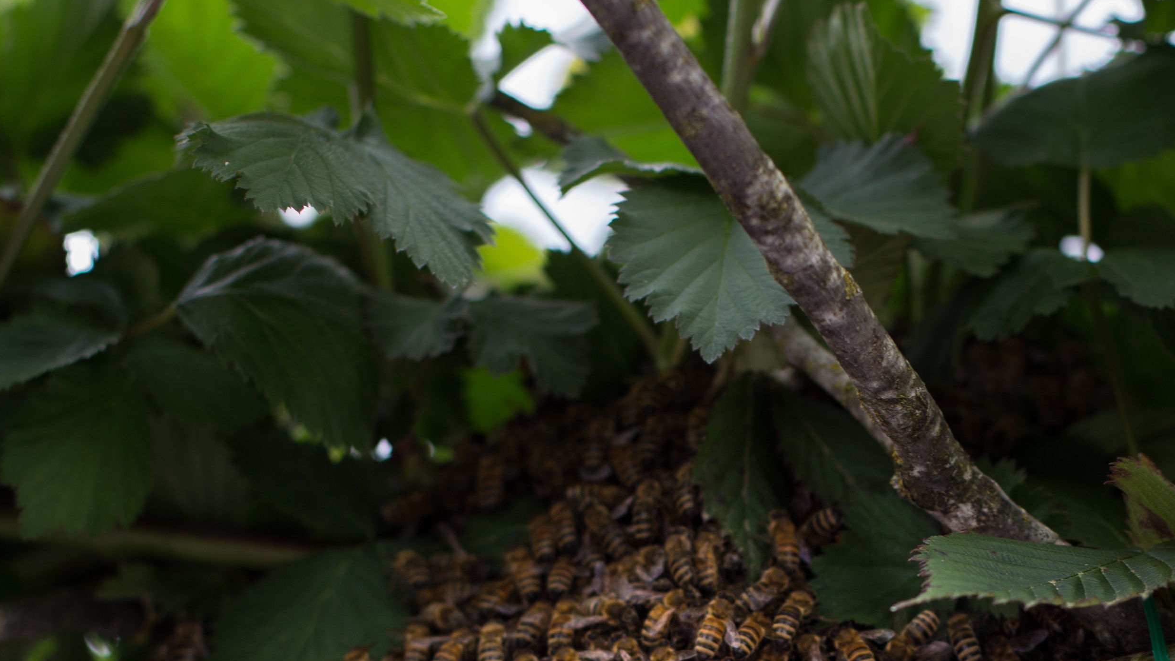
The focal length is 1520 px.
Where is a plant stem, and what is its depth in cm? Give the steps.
Position in the image: (560, 229)
Endpoints: (469, 111), (658, 360)
Apparent size = √((658 - 469)² + (360 - 111)²) = 313 px
True size ≈ 9.0 cm
Depth = focal length · true size / apparent size = 1520 · 9.0 / 313 = 43.7 cm
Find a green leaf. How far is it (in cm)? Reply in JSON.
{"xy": [1043, 571], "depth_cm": 30.3}
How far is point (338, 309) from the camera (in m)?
0.407
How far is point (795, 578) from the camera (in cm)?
37.2
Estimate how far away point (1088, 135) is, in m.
0.433
